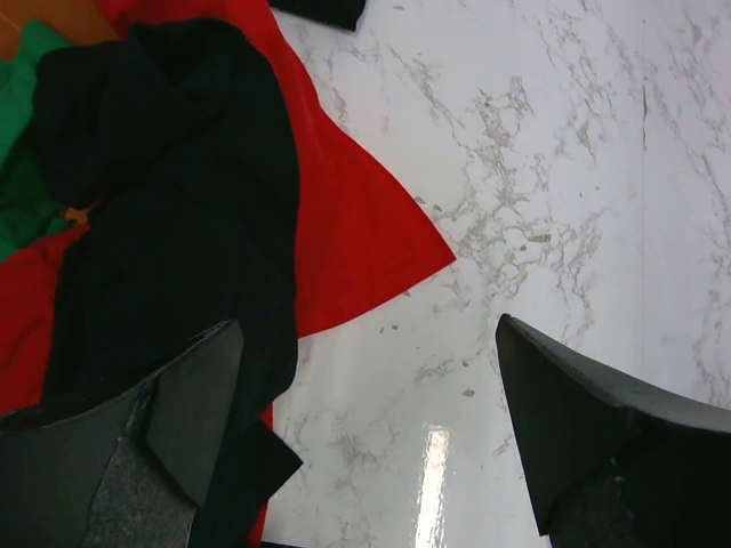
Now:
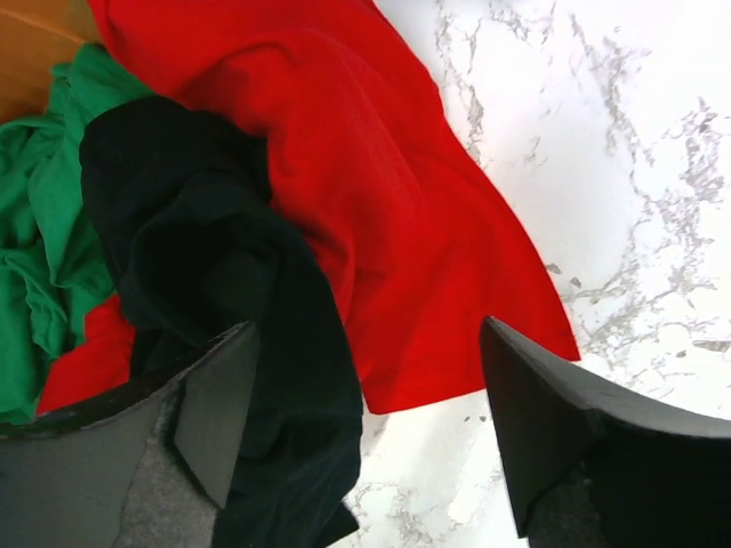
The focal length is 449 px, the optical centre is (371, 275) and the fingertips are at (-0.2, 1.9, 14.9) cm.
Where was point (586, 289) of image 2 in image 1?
[446, 212]
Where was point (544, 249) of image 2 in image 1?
[409, 188]
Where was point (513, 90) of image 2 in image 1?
[363, 90]
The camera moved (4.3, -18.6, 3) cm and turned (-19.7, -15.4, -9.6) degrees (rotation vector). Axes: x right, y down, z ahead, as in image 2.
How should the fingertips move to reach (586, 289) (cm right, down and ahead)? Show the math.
Match in image 1: (446, 212)
Lens distortion: small
Corrected for the turn = (446, 212) rotated by (19.7, 15.4, 9.6) degrees = (625, 53)
Disparity in y = 53 - 289 = -236 px
Pixels from centre = 53 - 275 = -222 px
Depth = (focal length * move down - pixels from centre * move ahead) / disparity = (449 * (-18.6) - (-222) * 3) / (-236) = (-8351.4 - (-666)) / (-236) = -7685.4 / (-236) = 32.6 cm
Right of the camera = (x - centre x) * depth / focal length = (586 - 371) * 32.6 / 449 = 15.6 cm
Down from the camera = (y - centre y) * depth / focal length = (289 - 275) * 32.6 / 449 = 1.0 cm
Offset = (right, down, depth) - fingertips = (15.6, 1.0, 32.6) - (-0.2, 1.9, 14.9) = (15.8, -0.9, 17.7) cm
Between the fingers? no
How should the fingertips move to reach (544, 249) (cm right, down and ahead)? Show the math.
Match in image 1: (409, 188)
Lens distortion: small
Corrected for the turn = (409, 188) rotated by (19.7, 15.4, 9.6) degrees = (585, 16)
Disparity in y = 16 - 249 = -233 px
Pixels from centre = 16 - 275 = -259 px
Depth = (focal length * move down - pixels from centre * move ahead) / disparity = (449 * (-18.6) - (-259) * 3) / (-233) = (-8351.4 - (-777)) / (-233) = -7574.4 / (-233) = 32.5 cm
Right of the camera = (x - centre x) * depth / focal length = (544 - 371) * 32.5 / 449 = 12.5 cm
Down from the camera = (y - centre y) * depth / focal length = (249 - 275) * 32.5 / 449 = -1.9 cm
Offset = (right, down, depth) - fingertips = (12.5, -1.9, 32.5) - (-0.2, 1.9, 14.9) = (12.7, -3.8, 17.6) cm
Between the fingers? no
